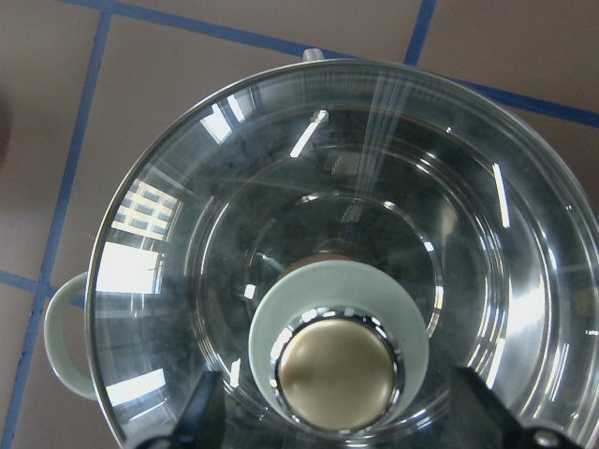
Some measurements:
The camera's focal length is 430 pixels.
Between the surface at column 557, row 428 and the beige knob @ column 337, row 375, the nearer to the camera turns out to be the surface at column 557, row 428.
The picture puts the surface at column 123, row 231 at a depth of 20.5 cm.
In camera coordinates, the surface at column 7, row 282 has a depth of 36.2 cm.
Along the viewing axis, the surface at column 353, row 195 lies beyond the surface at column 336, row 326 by 10.9 cm.
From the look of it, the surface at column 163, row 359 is 22.8 cm from the camera.
